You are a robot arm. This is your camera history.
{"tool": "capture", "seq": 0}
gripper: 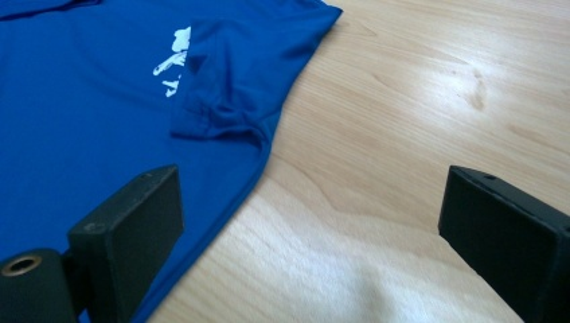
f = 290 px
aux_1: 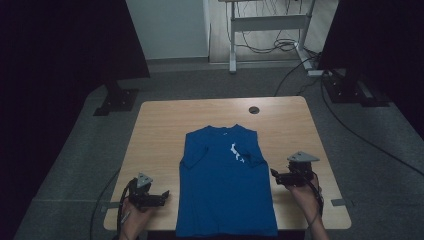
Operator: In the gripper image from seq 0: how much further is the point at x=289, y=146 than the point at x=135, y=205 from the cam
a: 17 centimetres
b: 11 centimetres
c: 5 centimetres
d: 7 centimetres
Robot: b: 11 centimetres
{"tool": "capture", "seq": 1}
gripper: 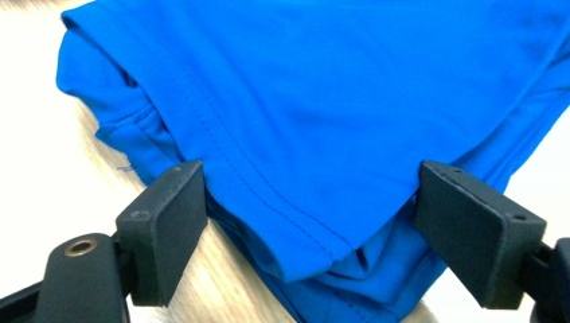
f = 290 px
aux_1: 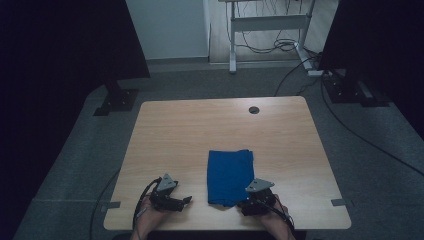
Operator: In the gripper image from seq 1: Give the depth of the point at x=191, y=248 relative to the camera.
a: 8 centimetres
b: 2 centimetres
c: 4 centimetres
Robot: a: 8 centimetres
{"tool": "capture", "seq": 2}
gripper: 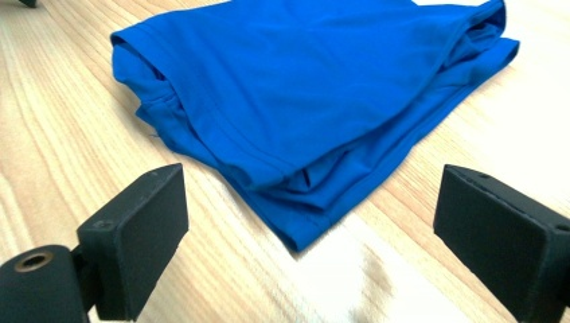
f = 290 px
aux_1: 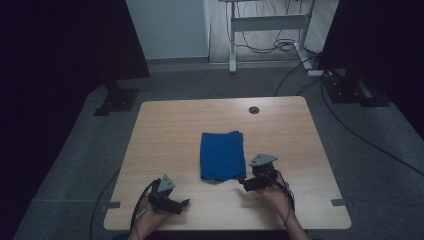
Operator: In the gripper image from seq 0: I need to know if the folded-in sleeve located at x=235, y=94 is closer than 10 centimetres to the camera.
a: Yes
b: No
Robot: b: No
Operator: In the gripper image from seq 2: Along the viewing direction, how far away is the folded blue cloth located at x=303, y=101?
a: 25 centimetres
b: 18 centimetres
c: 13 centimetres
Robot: b: 18 centimetres
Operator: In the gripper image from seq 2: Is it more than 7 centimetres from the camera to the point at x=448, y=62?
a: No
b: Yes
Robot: b: Yes
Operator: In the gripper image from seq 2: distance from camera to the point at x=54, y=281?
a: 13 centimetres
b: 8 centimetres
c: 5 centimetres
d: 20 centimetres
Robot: c: 5 centimetres
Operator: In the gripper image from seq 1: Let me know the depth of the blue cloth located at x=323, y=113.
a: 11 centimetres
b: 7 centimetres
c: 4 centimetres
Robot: a: 11 centimetres
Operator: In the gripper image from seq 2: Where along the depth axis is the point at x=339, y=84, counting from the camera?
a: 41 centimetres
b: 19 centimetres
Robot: b: 19 centimetres
